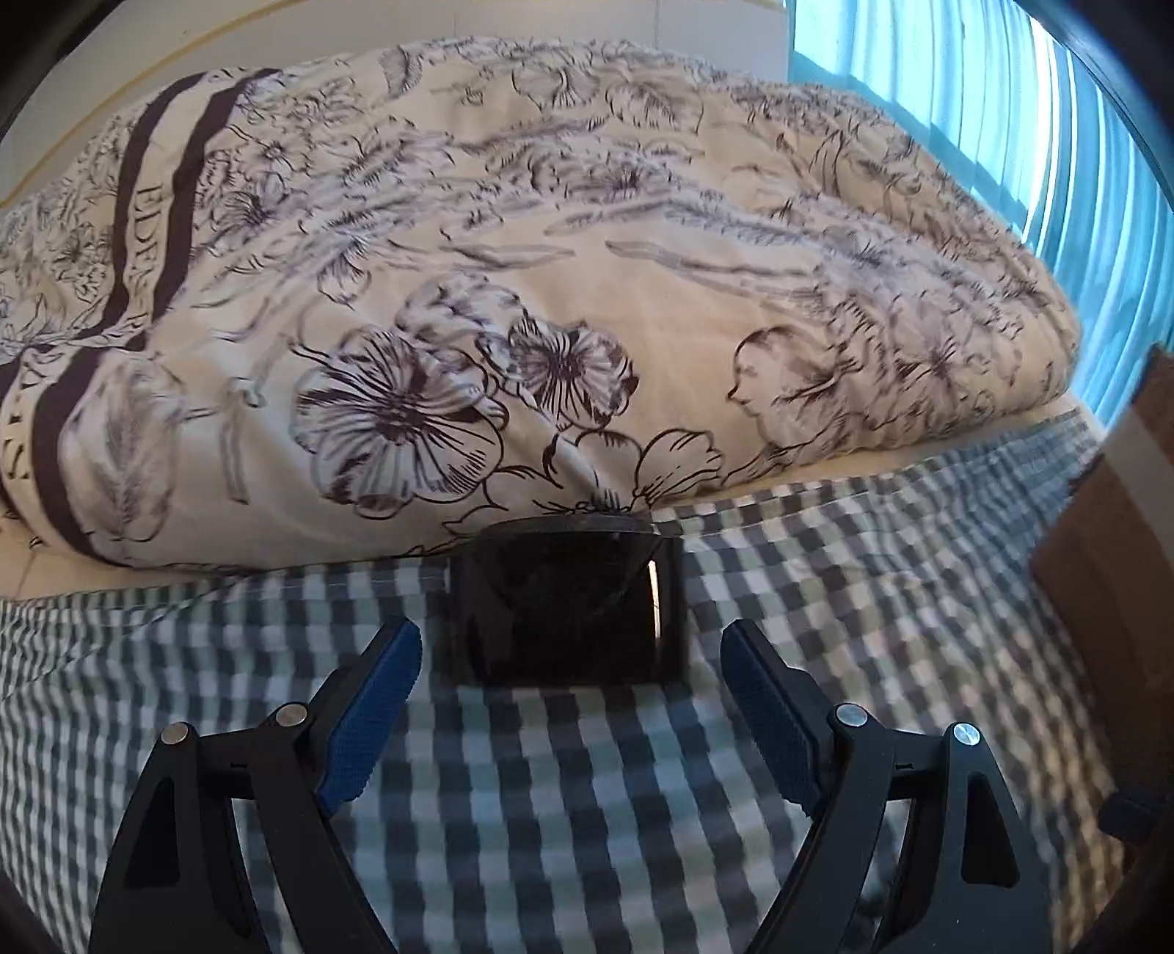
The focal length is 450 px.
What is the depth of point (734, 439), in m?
0.164
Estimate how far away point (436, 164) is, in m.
0.273
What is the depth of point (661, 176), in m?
0.236
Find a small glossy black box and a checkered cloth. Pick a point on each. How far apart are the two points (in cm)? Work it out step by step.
Small glossy black box: at (569, 605), depth ≈ 12.4 cm
Checkered cloth: at (588, 806), depth ≈ 11.0 cm
Difference across the image ≈ 6.0 cm
Depth difference = 12.4 − 11.0 = 1.4 cm
Total distance = √(difference across the image² + depth difference²) = √(6.0² + 1.4²) = 6.2 cm
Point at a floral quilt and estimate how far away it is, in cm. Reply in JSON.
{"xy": [512, 293], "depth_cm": 15.9}
